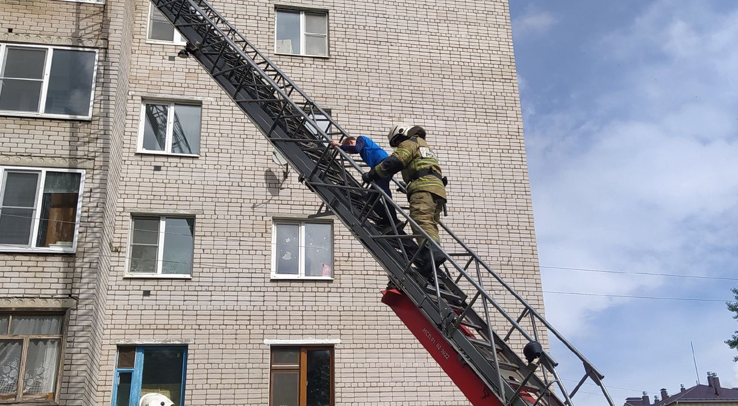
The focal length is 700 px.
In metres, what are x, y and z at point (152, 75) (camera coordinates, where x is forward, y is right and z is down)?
(14.27, -4.42, -2.60)

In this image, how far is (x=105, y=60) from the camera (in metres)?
12.9

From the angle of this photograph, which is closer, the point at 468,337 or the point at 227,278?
the point at 468,337

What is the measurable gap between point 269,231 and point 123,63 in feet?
14.3

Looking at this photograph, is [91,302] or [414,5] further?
[414,5]

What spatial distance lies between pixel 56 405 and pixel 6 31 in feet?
22.6

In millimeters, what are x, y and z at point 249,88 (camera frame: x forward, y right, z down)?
(9625, -1650, -1579)

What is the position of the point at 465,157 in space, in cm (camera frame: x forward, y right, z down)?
(1479, 205, -96)

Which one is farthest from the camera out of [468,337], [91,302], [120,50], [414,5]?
[414,5]

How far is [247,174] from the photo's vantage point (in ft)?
44.9

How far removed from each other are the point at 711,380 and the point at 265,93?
44780mm

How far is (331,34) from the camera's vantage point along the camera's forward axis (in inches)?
607

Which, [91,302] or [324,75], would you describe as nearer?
[91,302]

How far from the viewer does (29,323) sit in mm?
10969

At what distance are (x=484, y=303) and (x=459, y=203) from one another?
739cm

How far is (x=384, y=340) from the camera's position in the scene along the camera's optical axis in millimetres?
12883

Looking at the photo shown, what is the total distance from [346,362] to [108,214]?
4957mm

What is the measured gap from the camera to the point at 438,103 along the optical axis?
1521 cm

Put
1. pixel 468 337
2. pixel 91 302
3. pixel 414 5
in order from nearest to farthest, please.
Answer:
pixel 468 337 → pixel 91 302 → pixel 414 5

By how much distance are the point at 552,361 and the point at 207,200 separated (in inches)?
337

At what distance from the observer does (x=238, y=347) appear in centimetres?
1234

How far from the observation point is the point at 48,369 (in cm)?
1080

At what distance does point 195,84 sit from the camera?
14359mm
